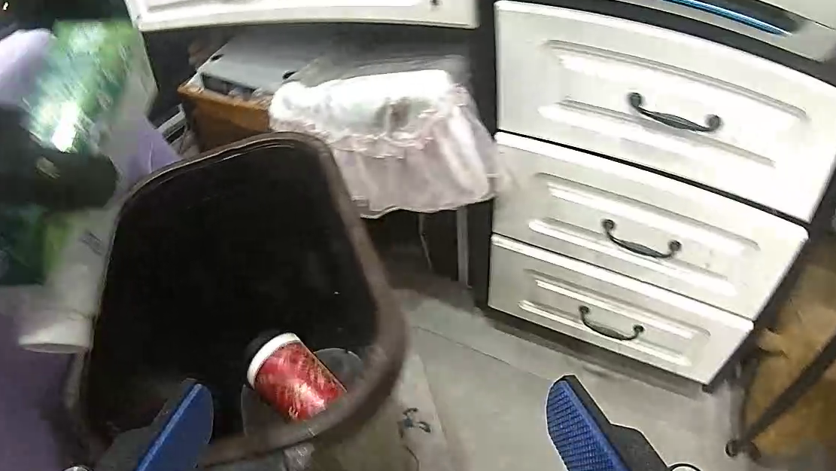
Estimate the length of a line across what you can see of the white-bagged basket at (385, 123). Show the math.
Real span ≈ 20.8 cm
Edges: (377, 73), (389, 212)
Apparent span = √((389 - 377)² + (212 - 73)²) = 140 px
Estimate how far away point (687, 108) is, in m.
0.401
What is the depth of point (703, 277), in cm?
50.8
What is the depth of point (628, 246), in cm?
54.0
